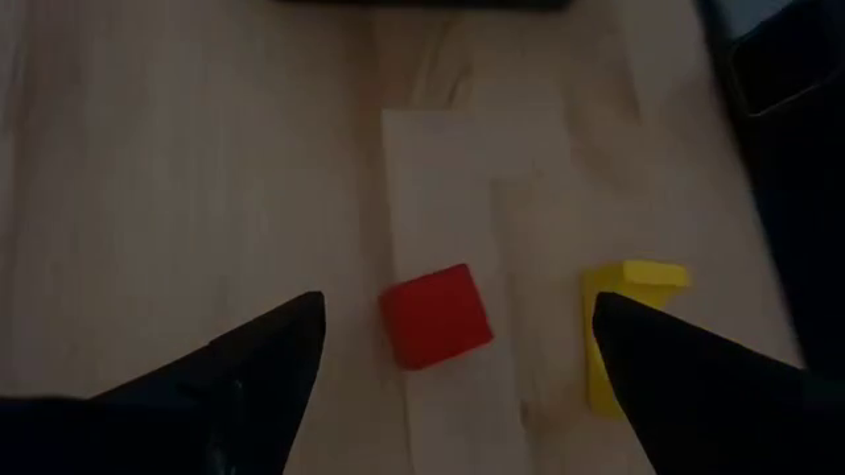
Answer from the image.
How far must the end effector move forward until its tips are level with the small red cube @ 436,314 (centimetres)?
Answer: 3.5
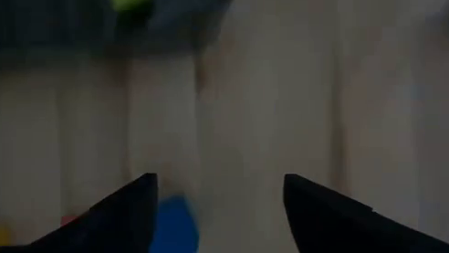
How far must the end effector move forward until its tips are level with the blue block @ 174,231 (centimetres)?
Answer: 4.0
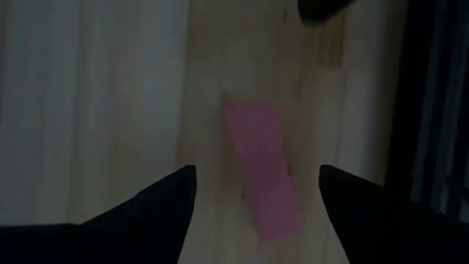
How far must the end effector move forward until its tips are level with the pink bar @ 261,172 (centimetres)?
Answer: 2.2
